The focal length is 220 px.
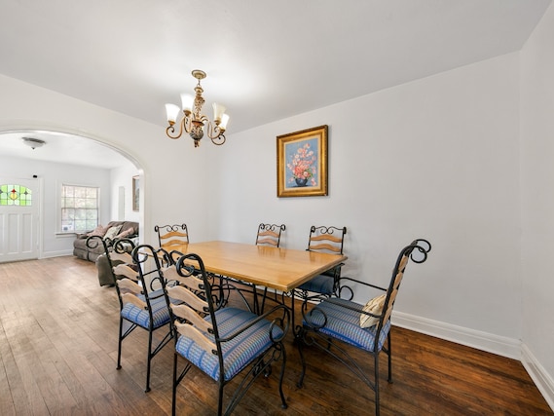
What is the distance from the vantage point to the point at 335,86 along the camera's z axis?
2353mm

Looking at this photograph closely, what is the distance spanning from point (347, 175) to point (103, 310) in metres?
3.30

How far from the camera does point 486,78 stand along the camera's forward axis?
201 centimetres

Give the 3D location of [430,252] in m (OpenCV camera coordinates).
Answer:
(1.48, 0.44, 2.24)

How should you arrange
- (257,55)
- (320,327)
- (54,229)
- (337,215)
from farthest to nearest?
(54,229)
(337,215)
(257,55)
(320,327)

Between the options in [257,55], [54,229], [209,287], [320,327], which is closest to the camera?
[209,287]

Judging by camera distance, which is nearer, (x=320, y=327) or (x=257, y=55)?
(x=320, y=327)

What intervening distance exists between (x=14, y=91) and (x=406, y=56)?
3674 millimetres

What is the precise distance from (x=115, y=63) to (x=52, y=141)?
3377 millimetres

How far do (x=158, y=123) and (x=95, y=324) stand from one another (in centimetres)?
268

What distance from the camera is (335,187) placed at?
274 cm

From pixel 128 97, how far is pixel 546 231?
389 centimetres

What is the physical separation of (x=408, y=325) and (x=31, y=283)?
537cm

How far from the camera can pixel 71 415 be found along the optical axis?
1.19 metres

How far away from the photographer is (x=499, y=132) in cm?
196

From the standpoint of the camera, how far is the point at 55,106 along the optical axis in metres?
2.24

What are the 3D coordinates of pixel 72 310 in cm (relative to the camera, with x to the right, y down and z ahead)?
(-243, 121, 245)

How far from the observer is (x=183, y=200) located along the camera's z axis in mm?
3577

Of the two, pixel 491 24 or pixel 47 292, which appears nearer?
pixel 491 24

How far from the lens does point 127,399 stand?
1.31 metres

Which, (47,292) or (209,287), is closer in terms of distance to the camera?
(209,287)

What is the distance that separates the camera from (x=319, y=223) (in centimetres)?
284

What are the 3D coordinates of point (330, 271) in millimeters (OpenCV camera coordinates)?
(563, 681, 2401)
